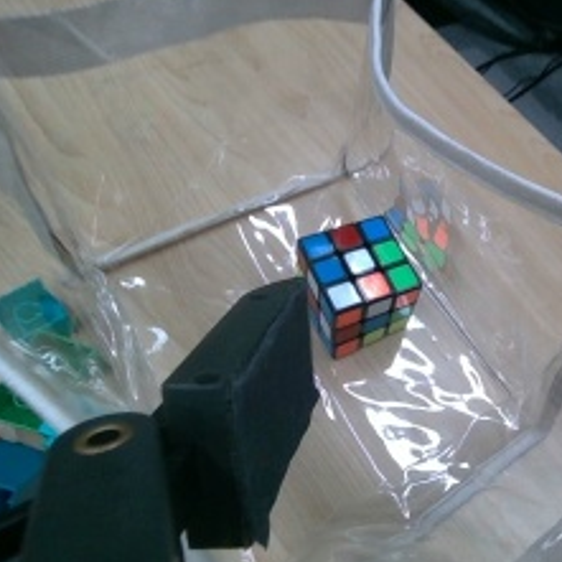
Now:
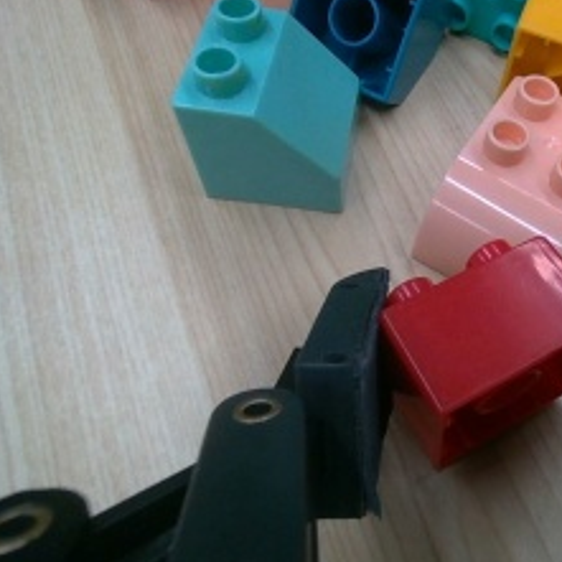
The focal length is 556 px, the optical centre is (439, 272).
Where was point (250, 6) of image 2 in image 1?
out of view
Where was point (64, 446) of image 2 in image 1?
out of view
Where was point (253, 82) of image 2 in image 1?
out of view
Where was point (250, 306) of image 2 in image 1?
out of view
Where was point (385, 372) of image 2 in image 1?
on the gripper
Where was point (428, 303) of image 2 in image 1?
out of view
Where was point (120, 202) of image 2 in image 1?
out of view
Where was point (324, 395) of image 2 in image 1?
on the gripper
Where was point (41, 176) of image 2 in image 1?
out of view
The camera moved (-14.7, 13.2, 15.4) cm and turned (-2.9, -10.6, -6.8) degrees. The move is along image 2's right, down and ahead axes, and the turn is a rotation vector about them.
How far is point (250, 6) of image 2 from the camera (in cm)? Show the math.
Same point in image 1: out of view, so can't triangulate
Estimated depth ≈ 11.3 cm
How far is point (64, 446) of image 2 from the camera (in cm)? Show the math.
Same point in image 1: out of view, so can't triangulate
Estimated depth ≈ 10.0 cm
